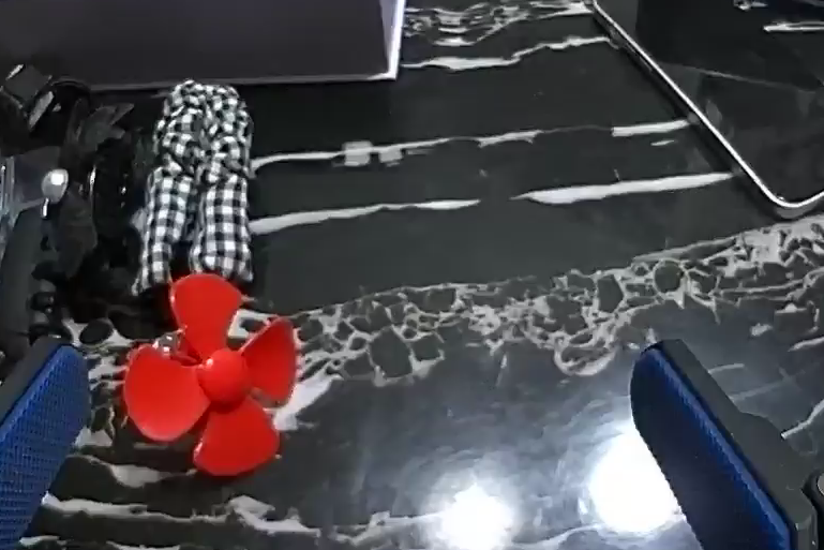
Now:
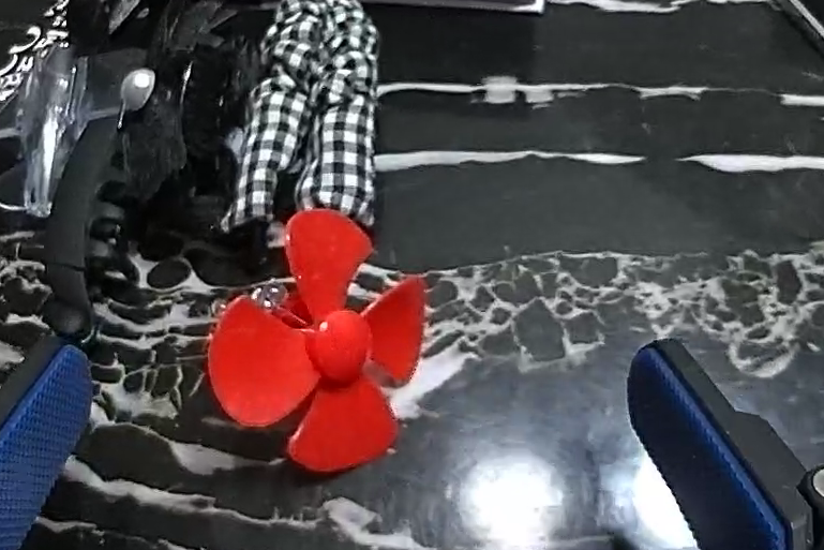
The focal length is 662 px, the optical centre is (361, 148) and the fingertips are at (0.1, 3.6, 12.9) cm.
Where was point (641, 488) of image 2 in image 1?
[484, 472]
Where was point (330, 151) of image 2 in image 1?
[212, 223]
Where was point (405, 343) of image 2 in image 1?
[280, 371]
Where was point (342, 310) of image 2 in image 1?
[222, 349]
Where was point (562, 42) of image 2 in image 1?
[413, 103]
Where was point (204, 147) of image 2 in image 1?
[112, 229]
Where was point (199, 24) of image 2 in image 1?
[101, 125]
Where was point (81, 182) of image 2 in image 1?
[19, 263]
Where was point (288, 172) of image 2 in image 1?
[182, 242]
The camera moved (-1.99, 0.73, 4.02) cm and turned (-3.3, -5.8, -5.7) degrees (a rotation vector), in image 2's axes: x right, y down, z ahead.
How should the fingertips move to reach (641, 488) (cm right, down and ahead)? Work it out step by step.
Match in image 1: (484, 472)
Lens distortion: too large to triangulate
Estimated depth ≈ 11.8 cm
Right of the camera ≈ 5.9 cm
Down from the camera ≈ 7.2 cm
From the fingertips = (right, down, depth) - fingertips = (5.9, 7.2, 11.8) - (0.1, 3.6, 12.9) = (5.8, 3.6, -1.1) cm
Would closing now pinch that exact spot? no
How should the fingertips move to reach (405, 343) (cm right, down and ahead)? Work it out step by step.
Match in image 1: (280, 371)
Lens distortion: too large to triangulate
Estimated depth ≈ 13.9 cm
Right of the camera = (x - centre x) * depth / focal length = (405 - 361) * 13.9 / 662 = 0.9 cm
Down from the camera = (y - centre y) * depth / focal length = (343 - 148) * 13.9 / 662 = 4.1 cm
From the fingertips = (right, down, depth) - fingertips = (0.9, 4.1, 13.9) - (0.1, 3.6, 12.9) = (0.8, 0.5, 1.0) cm
Would closing now pinch that exact spot? maybe
